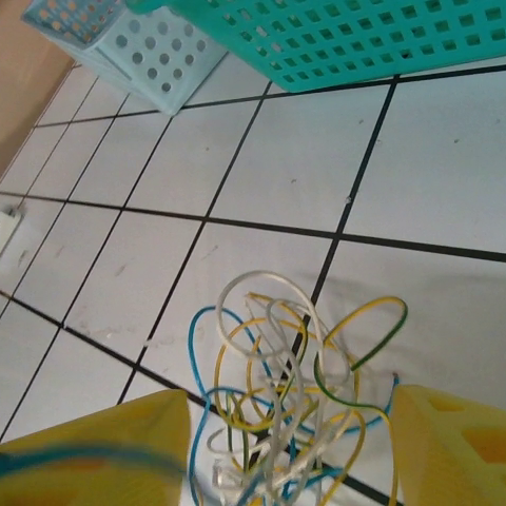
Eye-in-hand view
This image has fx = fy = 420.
Input: Pushing it away from the image centre, which direction does the pale blue basket @ x=154, y=55 go: left or right?
Output: left
Input: Does hugging the right side of the frame give less or more clearance from the pale blue basket @ x=154, y=55 than hugging the left side?
Output: more
